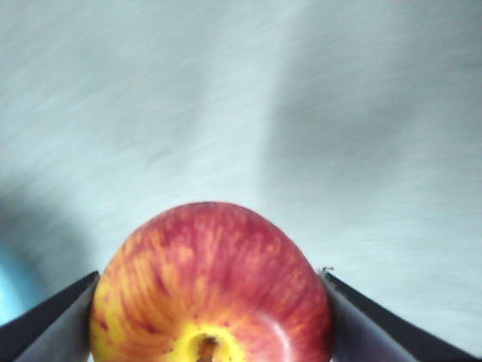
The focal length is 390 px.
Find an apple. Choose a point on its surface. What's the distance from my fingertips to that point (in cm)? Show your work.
Where the fingertips would meet: at (212, 281), depth ~ 13.4 cm
Apple: at (207, 297), depth ~ 9.7 cm
Ahead = object depth - fingertip depth = 9.7 - 13.4 = -3.7 cm
Right of the fingertips ~ -0.1 cm
Down from the fingertips ~ -0.3 cm
Total distance = sqrt(ahead**2 + right**2 + down**2) = sqrt((-3.7)**2 + (-0.1)**2 + (-0.3)**2) = 3.7 cm
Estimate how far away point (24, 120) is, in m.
0.280
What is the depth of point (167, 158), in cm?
26.4
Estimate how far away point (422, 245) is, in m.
0.240
